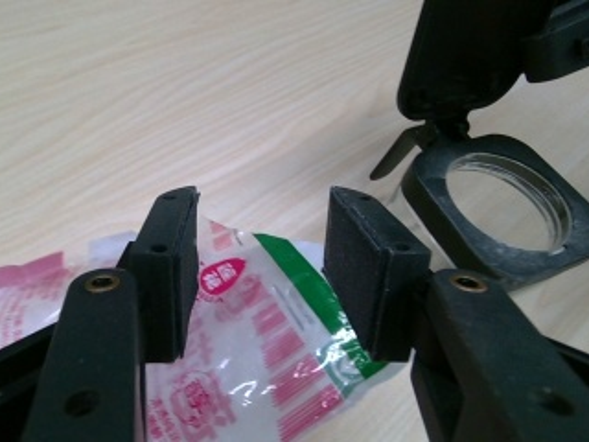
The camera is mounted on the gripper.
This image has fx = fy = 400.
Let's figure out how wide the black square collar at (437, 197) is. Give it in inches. Maybe 3.0 in.
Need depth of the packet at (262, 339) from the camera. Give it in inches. Estimated at 6.2 in.
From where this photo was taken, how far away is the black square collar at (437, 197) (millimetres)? It's about 178 mm away.
